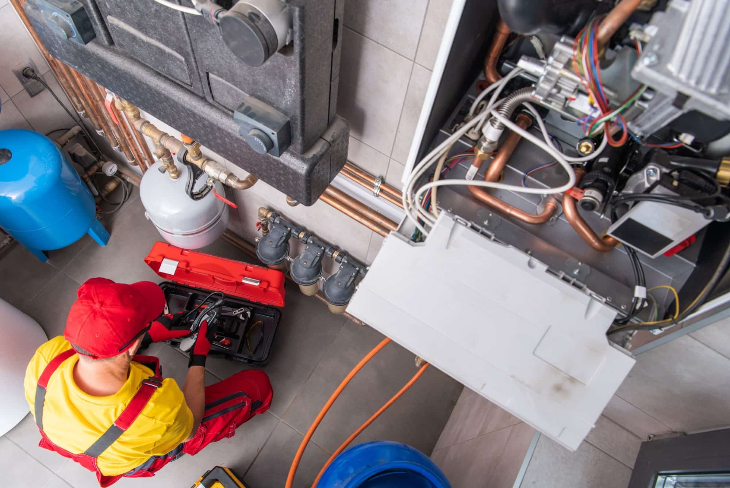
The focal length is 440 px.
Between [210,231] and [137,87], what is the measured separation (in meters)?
0.72

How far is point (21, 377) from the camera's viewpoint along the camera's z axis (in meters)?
1.59

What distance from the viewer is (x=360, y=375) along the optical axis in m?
1.83

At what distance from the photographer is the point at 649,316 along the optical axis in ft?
2.30

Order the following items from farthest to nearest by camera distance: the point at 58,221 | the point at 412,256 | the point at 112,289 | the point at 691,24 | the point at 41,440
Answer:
the point at 58,221 → the point at 41,440 → the point at 112,289 → the point at 412,256 → the point at 691,24

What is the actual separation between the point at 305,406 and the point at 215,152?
116 cm

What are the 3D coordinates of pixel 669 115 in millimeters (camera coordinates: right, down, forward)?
(349, -147, 503)

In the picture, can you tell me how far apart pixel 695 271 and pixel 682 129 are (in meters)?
0.25

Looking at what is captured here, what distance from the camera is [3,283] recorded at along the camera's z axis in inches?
74.2

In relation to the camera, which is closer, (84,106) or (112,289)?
(112,289)

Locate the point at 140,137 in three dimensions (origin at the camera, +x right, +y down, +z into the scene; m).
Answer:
(-0.85, -0.40, 1.66)

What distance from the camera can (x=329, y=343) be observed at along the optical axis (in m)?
1.88

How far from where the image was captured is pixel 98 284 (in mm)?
1215

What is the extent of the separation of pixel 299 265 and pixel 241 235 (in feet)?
1.95

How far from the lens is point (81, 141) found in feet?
6.47

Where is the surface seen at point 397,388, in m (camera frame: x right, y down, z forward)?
(0.13, 0.59, 1.82)

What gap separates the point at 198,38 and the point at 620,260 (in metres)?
0.82

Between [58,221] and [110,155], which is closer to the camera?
[58,221]

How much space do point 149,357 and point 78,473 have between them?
642 millimetres

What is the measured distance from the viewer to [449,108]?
0.81 metres

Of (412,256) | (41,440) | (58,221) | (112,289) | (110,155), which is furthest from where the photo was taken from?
(110,155)

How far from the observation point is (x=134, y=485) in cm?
162

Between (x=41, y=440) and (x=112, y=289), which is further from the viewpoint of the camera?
(x=41, y=440)
